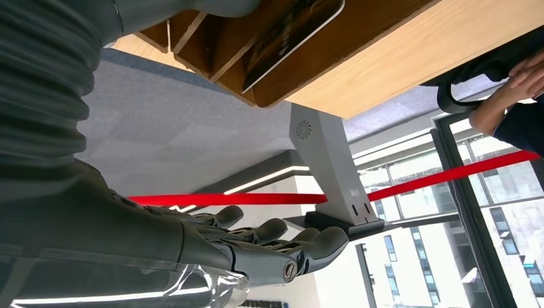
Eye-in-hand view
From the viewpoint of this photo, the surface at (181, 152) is 298 cm away.
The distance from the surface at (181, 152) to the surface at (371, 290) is 331 cm.
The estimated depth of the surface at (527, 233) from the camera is 306 cm.
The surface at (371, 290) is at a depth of 400 cm.
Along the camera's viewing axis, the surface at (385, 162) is 442 cm out.
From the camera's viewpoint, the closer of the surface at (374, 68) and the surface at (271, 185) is the surface at (374, 68).
